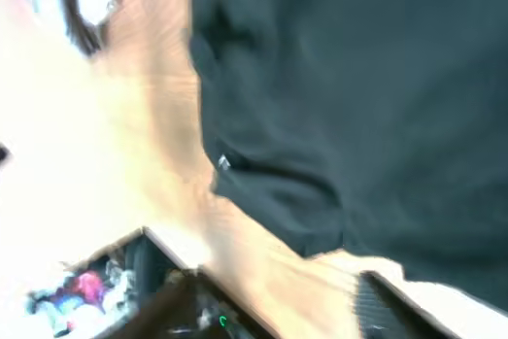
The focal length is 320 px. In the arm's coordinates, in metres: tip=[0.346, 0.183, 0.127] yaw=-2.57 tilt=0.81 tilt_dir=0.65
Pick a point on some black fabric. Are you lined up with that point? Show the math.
Black fabric: at (337, 148)
Going straight down, the gripper lands at: (415, 184)
Offset right in the picture ~ -0.051 m
Offset up in the picture ~ 0.000 m
Picture right, in the arm's axes = (cos(yaw), sin(yaw)) = (cos(-2.57), sin(-2.57)) = (-0.841, -0.541)
Picture up, in the arm's axes = (-sin(yaw), cos(yaw)) = (0.541, -0.841)
Move = offset right * picture right + offset up * picture up = -0.051 * (-0.841, -0.541) + 0.000 * (0.541, -0.841) = (0.043, 0.028) m
New position = tip + move = (0.346, 0.183) + (0.043, 0.028) = (0.389, 0.211) m
Distance to move = sqrt(0.043**2 + 0.028**2) = 0.051 m
Lined up (within 0.02 m)? 0.051 >= 0.02, so no
